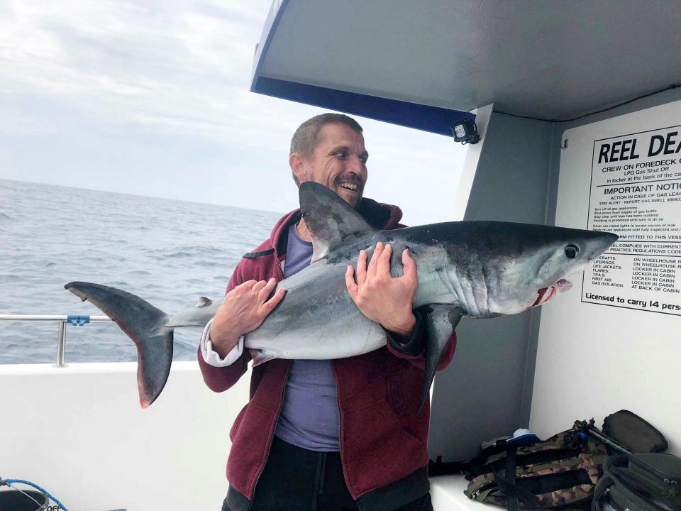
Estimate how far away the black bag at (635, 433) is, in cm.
252.9
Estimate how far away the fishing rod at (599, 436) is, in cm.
267.6
